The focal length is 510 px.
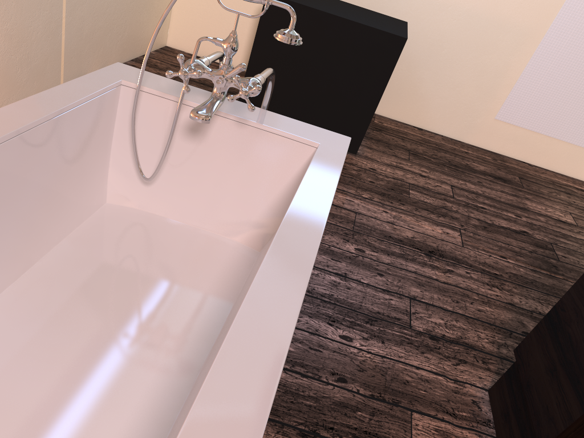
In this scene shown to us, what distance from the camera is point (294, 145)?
1523mm

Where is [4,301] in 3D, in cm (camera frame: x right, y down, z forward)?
(-67, 15, 118)

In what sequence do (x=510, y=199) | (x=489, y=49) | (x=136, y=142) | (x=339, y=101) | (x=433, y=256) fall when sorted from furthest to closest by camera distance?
(x=489, y=49) → (x=510, y=199) → (x=339, y=101) → (x=433, y=256) → (x=136, y=142)

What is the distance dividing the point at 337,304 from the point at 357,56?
1750mm

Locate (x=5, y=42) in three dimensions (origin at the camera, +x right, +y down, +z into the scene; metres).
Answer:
(-1.38, -0.95, 2.43)

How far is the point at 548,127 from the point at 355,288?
2.95m

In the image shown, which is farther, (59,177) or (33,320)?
(59,177)

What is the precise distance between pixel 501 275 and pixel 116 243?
1920 mm

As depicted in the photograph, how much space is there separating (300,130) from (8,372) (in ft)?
3.30

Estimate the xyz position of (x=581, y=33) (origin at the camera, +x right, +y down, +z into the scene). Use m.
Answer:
(2.14, -1.52, 3.74)

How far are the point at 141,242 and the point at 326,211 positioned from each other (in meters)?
0.63

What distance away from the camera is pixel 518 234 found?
9.93 feet

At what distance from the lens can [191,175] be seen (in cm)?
160

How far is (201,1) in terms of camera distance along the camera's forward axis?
4141 millimetres

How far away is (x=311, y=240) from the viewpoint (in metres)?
1.04

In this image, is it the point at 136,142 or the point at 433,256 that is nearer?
the point at 136,142

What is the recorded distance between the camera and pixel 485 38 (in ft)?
12.7

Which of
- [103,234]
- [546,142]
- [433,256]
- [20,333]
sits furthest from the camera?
[546,142]

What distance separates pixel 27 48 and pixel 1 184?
1865 mm

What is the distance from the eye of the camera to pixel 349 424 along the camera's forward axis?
155cm

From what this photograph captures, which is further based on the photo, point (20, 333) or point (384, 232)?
point (384, 232)

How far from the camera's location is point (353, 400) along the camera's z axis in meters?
1.63

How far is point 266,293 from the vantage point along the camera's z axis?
0.86m
